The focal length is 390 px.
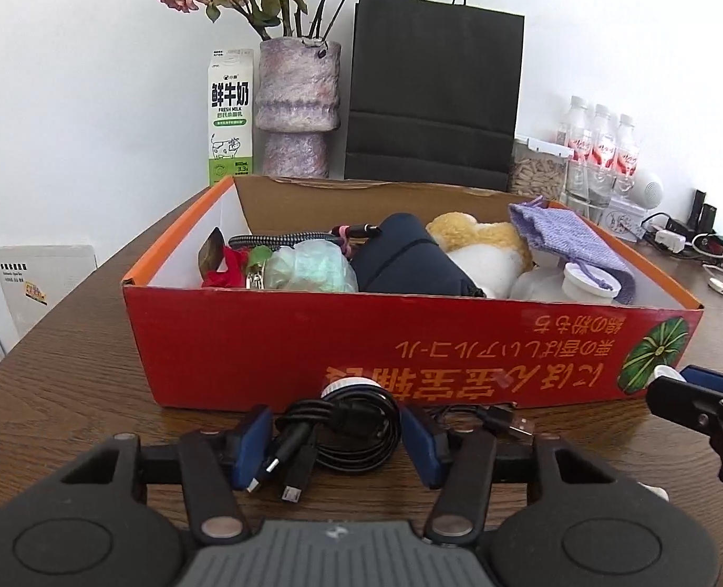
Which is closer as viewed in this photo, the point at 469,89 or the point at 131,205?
the point at 469,89

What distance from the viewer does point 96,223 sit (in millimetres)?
722

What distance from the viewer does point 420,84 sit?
1.697 ft

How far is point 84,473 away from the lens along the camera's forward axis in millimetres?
67

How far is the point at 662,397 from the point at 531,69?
650 mm

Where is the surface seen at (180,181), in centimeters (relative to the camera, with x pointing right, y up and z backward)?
(-34.8, 22.3, -68.6)

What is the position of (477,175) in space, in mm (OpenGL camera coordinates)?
(179, 183, -569)

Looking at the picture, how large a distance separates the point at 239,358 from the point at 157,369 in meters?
0.043

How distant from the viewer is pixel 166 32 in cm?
54.6

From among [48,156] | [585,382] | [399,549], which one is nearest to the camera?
[399,549]

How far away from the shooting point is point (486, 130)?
0.537m

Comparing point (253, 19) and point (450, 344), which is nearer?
point (450, 344)

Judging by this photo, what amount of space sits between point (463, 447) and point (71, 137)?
0.920m

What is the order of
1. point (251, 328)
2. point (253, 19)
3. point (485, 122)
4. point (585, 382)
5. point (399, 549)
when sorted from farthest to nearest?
point (485, 122) → point (253, 19) → point (585, 382) → point (251, 328) → point (399, 549)

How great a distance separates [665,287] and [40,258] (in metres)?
1.165

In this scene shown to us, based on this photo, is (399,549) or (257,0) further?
(257,0)

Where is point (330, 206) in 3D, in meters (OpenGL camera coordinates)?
(-0.029, 0.082, -0.362)

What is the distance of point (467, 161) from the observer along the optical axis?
56.1 centimetres

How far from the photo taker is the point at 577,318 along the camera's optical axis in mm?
166

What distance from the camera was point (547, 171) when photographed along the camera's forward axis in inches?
22.32

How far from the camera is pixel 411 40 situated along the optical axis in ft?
1.607

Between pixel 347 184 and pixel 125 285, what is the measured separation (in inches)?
9.79

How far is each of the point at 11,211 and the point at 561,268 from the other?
44.81 inches
